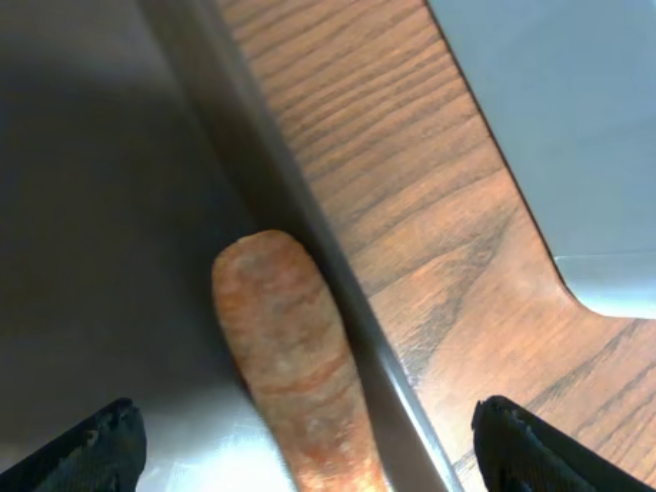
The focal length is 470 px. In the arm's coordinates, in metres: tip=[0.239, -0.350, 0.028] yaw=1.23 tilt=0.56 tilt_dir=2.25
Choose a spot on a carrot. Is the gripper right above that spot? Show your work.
Carrot: at (279, 316)
Going straight down, the gripper lands at: (286, 406)
Gap right in the picture ~ -0.003 m
Gap up in the picture ~ 0.020 m
Picture right, in the arm's axes = (cos(yaw), sin(yaw)) = (cos(1.23), sin(1.23)) = (0.334, 0.942)
Picture up, in the arm's axes = (-sin(yaw), cos(yaw)) = (-0.942, 0.334)
Move = gap right * picture right + gap up * picture up = -0.003 * (0.334, 0.942) + 0.020 * (-0.942, 0.334) = (-0.020, 0.004) m
Target = tip + move = (0.239, -0.350) + (-0.020, 0.004) = (0.219, -0.346) m
Length of the move = sqrt((-0.020)**2 + 0.004**2) = 0.02040 m
Lined up (within 0.02 m)? 0.02040 >= 0.02, so no
